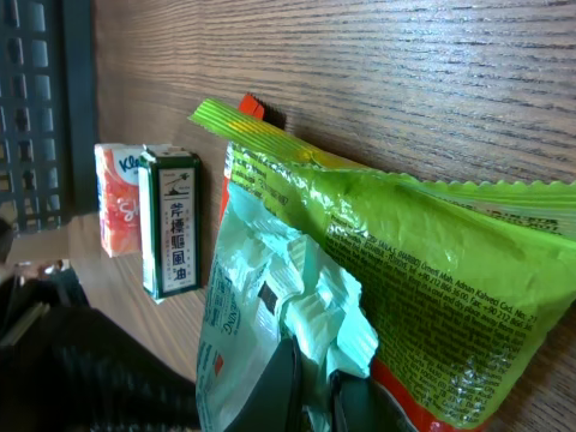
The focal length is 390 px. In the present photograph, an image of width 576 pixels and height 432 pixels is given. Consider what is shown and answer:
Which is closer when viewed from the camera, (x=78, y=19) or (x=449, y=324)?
(x=449, y=324)

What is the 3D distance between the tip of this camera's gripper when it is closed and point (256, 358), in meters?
0.02

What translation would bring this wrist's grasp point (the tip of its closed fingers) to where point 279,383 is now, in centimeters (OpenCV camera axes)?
(-0.8, -0.5, -2.5)

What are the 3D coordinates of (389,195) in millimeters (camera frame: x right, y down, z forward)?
(27, -6, 102)

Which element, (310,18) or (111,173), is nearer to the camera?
(310,18)

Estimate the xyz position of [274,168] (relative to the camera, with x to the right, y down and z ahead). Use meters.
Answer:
(-0.004, -0.016, 0.132)

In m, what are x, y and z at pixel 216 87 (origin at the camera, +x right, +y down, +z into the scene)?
(-0.041, -0.075, 0.229)

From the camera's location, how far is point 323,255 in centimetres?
10.2

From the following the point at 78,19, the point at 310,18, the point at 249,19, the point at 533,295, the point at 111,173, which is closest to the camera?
the point at 533,295

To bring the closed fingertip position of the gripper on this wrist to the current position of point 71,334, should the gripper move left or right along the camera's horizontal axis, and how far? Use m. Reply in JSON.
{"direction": "left", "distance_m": 0.091}

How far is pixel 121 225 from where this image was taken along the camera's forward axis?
265 millimetres

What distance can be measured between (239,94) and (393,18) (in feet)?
0.34

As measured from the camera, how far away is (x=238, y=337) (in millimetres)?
114

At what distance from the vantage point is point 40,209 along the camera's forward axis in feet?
1.67

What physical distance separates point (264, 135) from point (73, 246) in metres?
0.78

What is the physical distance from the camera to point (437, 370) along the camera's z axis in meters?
0.09

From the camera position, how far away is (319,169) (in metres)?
0.12

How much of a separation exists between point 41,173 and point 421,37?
1.667ft

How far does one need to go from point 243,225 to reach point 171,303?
9.51 inches

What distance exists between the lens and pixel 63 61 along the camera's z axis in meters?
0.46

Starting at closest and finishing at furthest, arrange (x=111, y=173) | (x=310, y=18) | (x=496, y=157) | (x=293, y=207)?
(x=496, y=157), (x=293, y=207), (x=310, y=18), (x=111, y=173)

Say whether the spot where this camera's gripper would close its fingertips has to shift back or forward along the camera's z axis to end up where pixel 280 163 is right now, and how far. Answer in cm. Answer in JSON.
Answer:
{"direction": "forward", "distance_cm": 3.5}

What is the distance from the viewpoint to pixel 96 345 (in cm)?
15.7

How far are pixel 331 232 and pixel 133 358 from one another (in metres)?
0.10

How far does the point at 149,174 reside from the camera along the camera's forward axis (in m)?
0.24

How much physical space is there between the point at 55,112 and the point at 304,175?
1.519ft

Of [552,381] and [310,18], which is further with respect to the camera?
[310,18]
